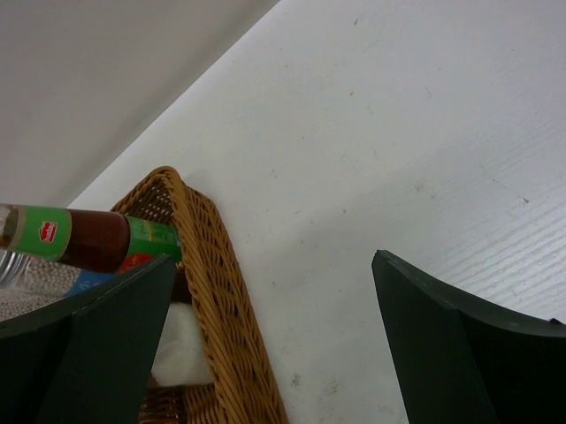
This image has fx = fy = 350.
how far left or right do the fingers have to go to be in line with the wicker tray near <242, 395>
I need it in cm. 2.3 to the left
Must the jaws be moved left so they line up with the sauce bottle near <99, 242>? Yes.
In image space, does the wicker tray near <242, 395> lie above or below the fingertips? Below.
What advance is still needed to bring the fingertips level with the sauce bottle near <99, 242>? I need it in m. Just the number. 0.079
